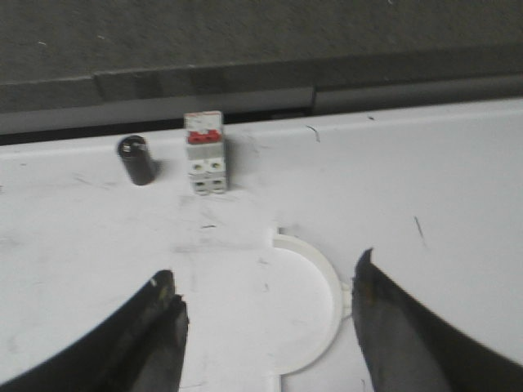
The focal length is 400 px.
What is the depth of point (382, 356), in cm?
9.1
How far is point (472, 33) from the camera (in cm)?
41.8
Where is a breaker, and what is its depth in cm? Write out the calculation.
Location: (204, 126)
Edges: (203, 112), (208, 192)
Apparent size = sqrt((208 - 203)^2 + (192 - 112)^2) = 80 px
Real size: about 8.4 cm
Depth = focal length * real size / apparent size = 400 * 8.4 / 80 = 42.0 cm
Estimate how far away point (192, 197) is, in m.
0.429
